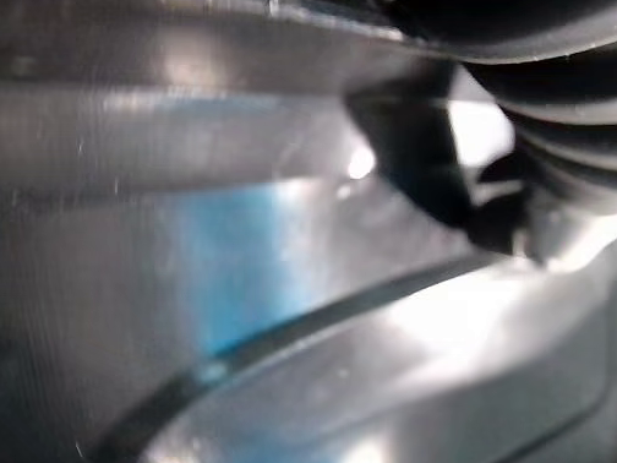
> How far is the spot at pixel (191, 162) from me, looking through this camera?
0.071 m.
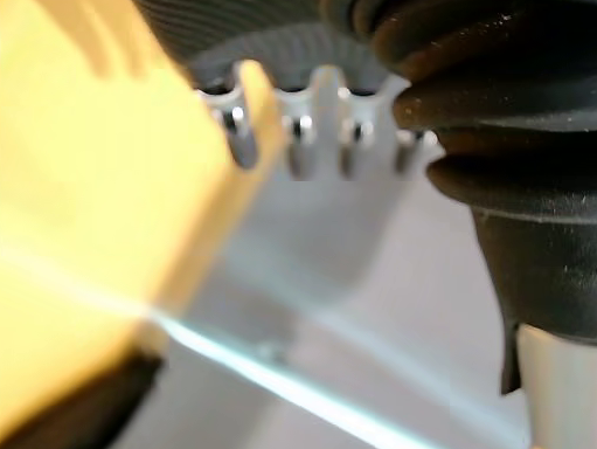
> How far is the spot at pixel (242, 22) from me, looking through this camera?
0.079 m.
